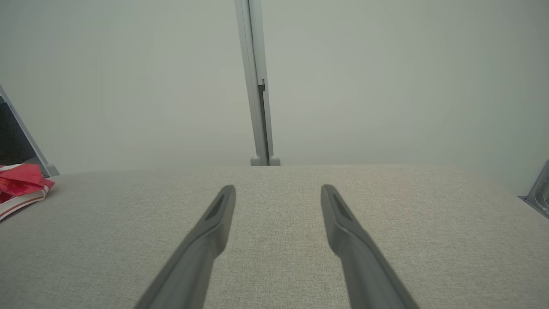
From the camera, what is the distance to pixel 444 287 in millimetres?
200

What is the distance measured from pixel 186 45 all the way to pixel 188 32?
0.034m

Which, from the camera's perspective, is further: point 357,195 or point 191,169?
point 191,169

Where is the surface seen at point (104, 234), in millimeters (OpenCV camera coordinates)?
(-240, 89, 295)

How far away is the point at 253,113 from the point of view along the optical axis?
2.376 ft

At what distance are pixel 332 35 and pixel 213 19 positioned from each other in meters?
0.340

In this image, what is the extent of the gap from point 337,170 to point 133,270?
1.190ft

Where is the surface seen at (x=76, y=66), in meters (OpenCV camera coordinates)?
(-0.677, -0.359, 0.700)

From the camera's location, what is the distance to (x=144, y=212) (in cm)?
33.1

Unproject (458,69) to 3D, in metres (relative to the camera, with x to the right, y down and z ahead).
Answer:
(0.518, -0.286, 0.577)

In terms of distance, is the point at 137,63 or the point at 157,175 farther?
the point at 137,63

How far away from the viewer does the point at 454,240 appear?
0.247 m

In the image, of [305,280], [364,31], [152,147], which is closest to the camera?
[305,280]

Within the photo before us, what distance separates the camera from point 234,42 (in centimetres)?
62.2

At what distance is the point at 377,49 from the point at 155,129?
78.3 centimetres

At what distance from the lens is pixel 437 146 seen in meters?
0.694

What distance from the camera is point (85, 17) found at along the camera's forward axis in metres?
0.620

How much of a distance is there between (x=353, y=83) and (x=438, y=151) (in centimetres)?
37.8

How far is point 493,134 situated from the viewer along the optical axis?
0.648m

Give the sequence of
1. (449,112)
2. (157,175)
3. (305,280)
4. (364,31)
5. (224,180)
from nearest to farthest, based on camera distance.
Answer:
(305,280) → (224,180) → (157,175) → (364,31) → (449,112)

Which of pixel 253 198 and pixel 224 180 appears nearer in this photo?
pixel 253 198

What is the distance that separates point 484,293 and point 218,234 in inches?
10.41

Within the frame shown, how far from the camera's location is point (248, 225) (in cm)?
28.8
